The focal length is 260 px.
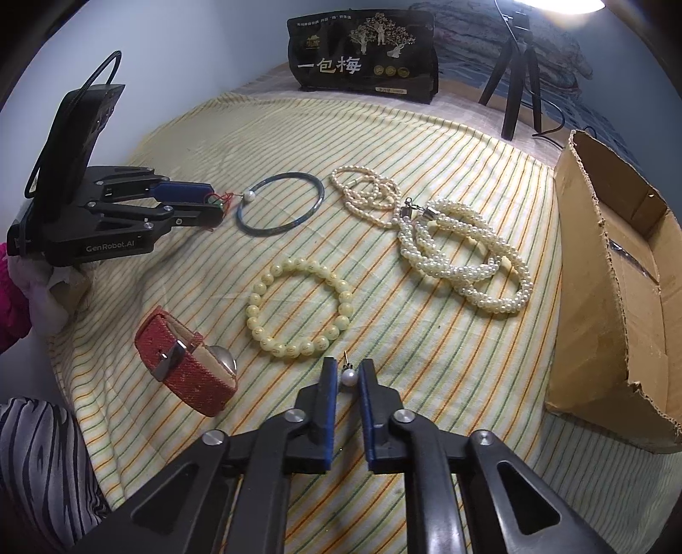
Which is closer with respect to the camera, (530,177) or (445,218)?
(445,218)

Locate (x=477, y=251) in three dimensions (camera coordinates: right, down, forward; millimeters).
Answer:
(86, -29, 150)

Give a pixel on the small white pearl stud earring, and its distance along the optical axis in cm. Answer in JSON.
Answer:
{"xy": [348, 376], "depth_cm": 12.0}

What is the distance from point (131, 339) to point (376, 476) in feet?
0.609

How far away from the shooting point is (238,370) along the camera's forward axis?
0.130 m

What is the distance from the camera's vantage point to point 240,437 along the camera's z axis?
7.2 centimetres

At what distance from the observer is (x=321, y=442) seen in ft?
0.234

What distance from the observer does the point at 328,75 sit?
0.304 m

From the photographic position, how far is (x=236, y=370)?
0.428ft

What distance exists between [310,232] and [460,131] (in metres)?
0.215

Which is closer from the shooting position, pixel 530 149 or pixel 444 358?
pixel 444 358

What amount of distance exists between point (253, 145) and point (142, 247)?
182 millimetres

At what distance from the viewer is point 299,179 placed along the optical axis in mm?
202

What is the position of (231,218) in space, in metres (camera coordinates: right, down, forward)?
(-0.088, -0.061, 0.188)

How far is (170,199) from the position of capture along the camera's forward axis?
174mm

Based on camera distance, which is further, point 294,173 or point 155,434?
point 294,173

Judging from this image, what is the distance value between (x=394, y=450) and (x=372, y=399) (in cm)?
2.4

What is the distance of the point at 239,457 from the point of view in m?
0.063
